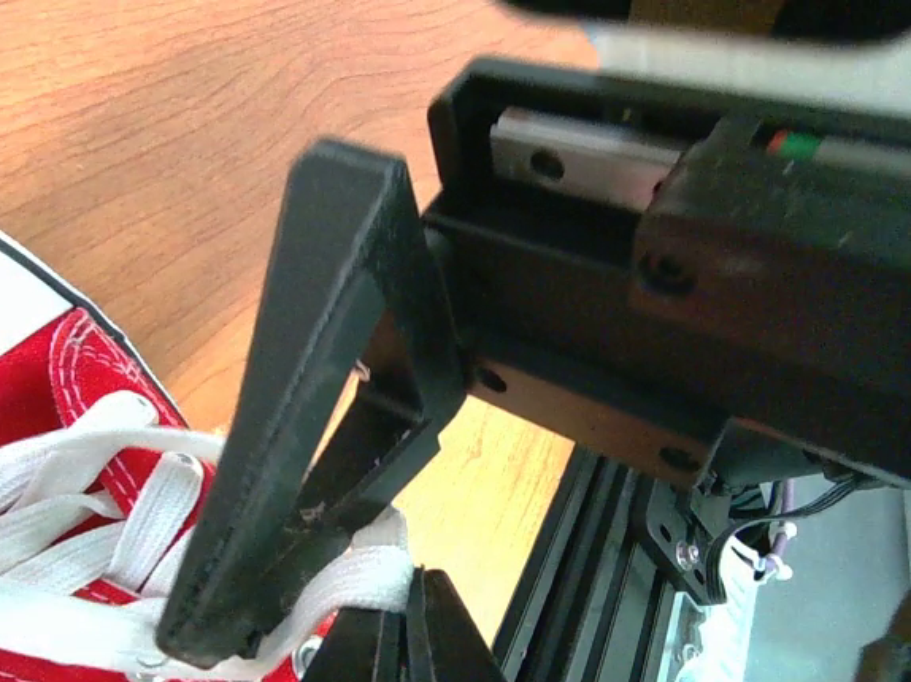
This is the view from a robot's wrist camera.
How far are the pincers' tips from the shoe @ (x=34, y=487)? 7 centimetres
